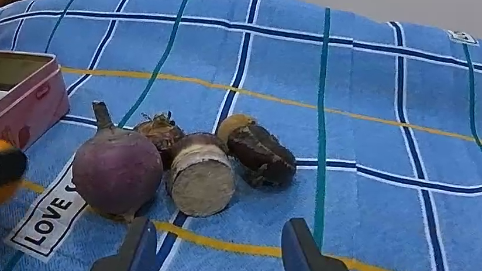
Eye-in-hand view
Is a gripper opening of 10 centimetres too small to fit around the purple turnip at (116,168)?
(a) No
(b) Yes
(a) No
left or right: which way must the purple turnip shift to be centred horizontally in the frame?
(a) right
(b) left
(a) right
